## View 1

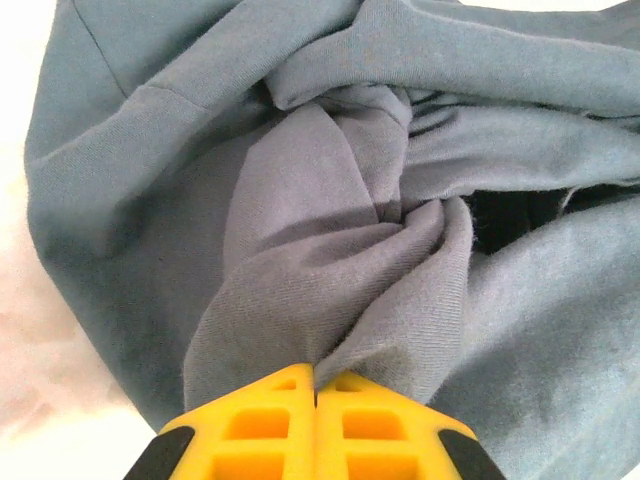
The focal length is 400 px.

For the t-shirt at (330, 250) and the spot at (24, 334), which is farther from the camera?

the spot at (24, 334)

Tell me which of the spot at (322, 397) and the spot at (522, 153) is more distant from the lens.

the spot at (522, 153)

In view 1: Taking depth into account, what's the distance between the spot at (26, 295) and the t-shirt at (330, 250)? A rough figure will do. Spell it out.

one hundred thirty millimetres

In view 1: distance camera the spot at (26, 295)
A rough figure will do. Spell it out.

one hundred fifty-five millimetres

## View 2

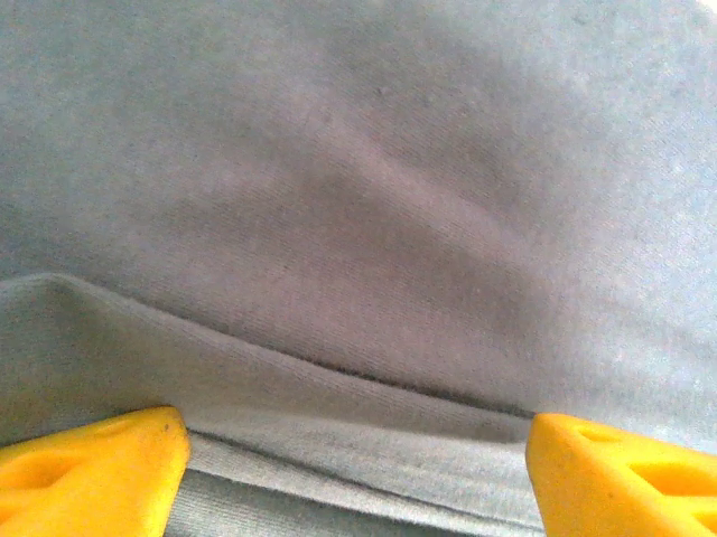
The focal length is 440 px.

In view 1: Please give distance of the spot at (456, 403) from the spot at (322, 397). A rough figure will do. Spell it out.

fifty-four millimetres

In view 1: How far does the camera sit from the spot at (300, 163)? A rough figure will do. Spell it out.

one hundred twenty-two millimetres

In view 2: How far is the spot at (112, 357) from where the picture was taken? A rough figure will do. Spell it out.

eighty-seven millimetres

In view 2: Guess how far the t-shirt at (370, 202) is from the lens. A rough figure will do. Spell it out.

ninety-eight millimetres

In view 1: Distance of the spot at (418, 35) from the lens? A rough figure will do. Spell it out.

one hundred twenty-nine millimetres

